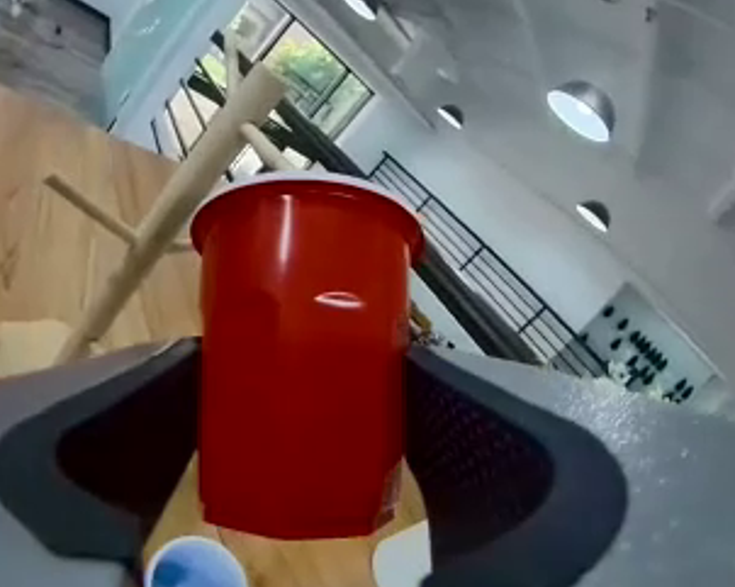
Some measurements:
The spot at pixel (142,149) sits 627 millimetres from the camera.
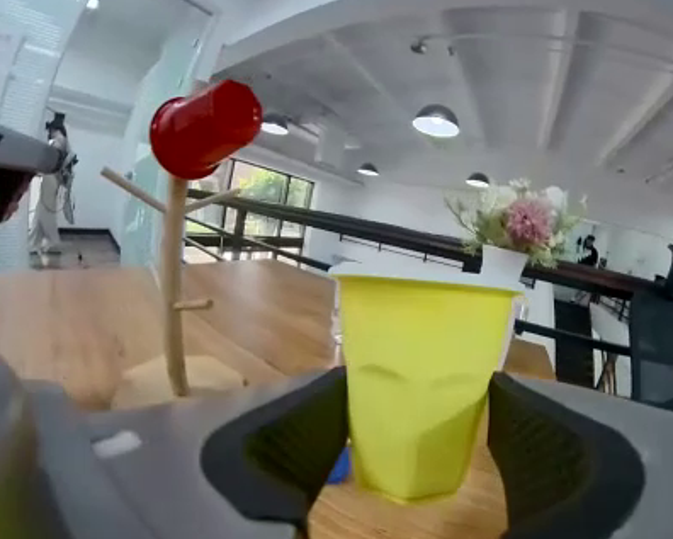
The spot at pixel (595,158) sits 3505 millimetres from the camera.
